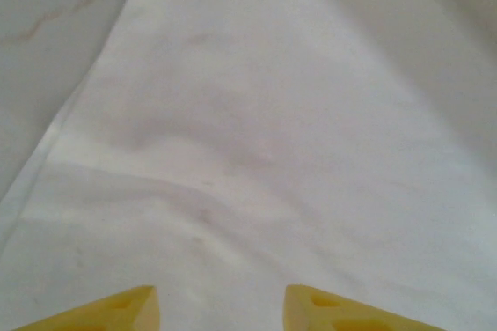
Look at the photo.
Query: State the distance between the gripper fingertips and the white cloth at column 244, row 152.
Result: around 0.126 m
